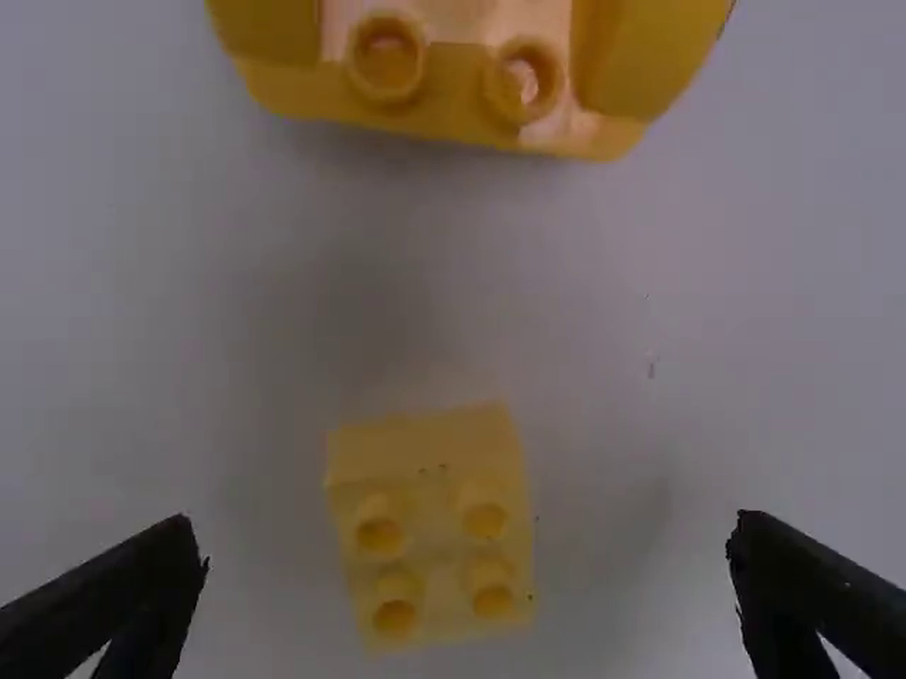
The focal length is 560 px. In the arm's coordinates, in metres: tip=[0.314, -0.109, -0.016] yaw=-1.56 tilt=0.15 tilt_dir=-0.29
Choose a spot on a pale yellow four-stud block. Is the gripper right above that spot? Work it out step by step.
Pale yellow four-stud block: at (433, 532)
Spot straight below the gripper: (468, 545)
Offset right in the image ~ -0.005 m
Offset up in the image ~ 0.007 m
Image right, in the arm's axes = (cos(yaw), sin(yaw)) = (cos(-1.56), sin(-1.56)) = (0.011, -1.000)
Image up, in the arm's axes = (-sin(yaw), cos(yaw)) = (1.000, 0.011)
Move = offset right * image right + offset up * image up = -0.005 * (0.011, -1.000) + 0.007 * (1.000, 0.011) = (0.007, 0.005) m
Goal = tip + move = (0.314, -0.109) + (0.007, 0.005) = (0.321, -0.104) m
Distance to move = sqrt(0.007**2 + 0.005**2) = 0.009 m
Lined up (within 0.02 m)? 0.009 < 0.02, so yes
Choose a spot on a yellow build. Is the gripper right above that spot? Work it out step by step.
Yellow build: at (482, 92)
Spot straight below the gripper: (468, 545)
Offset right in the image ~ 0.003 m
Offset up in the image ~ 0.071 m
Image right, in the arm's axes = (cos(yaw), sin(yaw)) = (cos(-1.56), sin(-1.56)) = (0.011, -1.000)
Image up, in the arm's axes = (-sin(yaw), cos(yaw)) = (1.000, 0.011)
Move = offset right * image right + offset up * image up = 0.003 * (0.011, -1.000) + 0.071 * (1.000, 0.011) = (0.071, -0.002) m
Goal = tip + move = (0.314, -0.109) + (0.071, -0.002) = (0.385, -0.111) m
Distance to move = sqrt(0.071**2 + (-0.002)**2) = 0.071 m
Lined up (within 0.02 m)? 0.071 >= 0.02, so no
